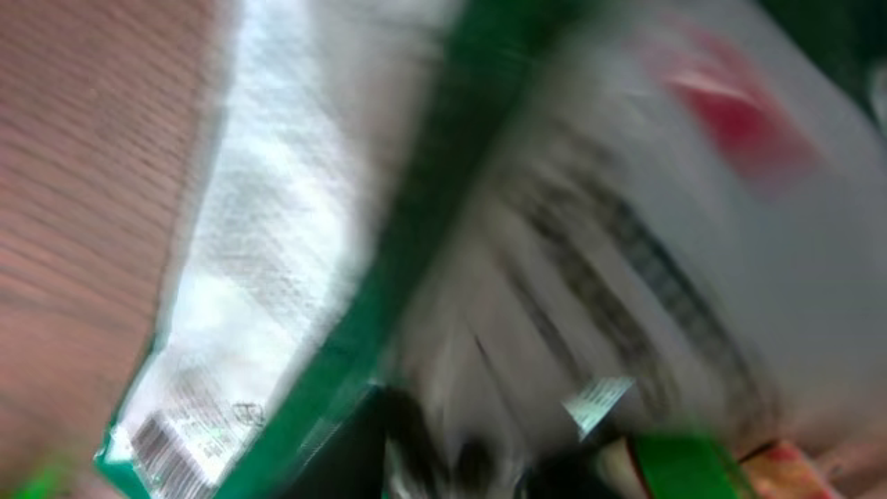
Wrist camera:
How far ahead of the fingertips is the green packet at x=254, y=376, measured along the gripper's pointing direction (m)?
Something like 0.059 metres.
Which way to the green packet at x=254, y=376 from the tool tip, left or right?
Pretty sure it's left.
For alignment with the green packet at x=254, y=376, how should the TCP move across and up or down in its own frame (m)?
The gripper should go 0.071 metres to the left and 0.044 metres down.
